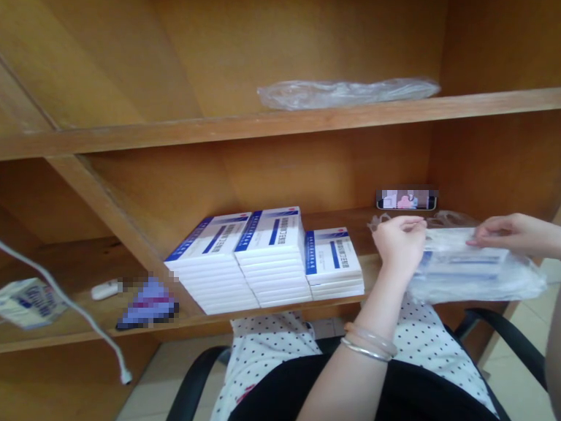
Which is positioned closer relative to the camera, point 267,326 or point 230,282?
point 230,282

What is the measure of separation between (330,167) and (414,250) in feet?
1.307

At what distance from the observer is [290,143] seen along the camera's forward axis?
1.917 ft

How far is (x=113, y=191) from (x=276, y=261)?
19.6 cm

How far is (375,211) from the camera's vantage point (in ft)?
2.006

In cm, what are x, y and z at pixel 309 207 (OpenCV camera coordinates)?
(8.4, -1.0, 67.3)

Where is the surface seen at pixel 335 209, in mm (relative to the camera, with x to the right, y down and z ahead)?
(159, -5, 661)

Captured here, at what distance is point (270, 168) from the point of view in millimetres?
617

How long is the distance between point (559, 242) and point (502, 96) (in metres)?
0.205

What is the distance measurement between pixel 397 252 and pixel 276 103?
29.6 cm

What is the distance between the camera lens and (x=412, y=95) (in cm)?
27.4

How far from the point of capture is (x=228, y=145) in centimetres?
59.2

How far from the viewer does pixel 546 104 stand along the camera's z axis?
0.577ft

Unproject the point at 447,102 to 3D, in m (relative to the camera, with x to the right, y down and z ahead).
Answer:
(0.150, -0.130, 0.187)

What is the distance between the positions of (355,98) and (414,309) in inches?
20.11

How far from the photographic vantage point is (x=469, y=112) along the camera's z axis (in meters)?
0.188

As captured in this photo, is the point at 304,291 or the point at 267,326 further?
the point at 267,326

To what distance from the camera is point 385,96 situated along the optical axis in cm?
26.2

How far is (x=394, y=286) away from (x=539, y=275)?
10.13 inches

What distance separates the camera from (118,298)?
48.5cm
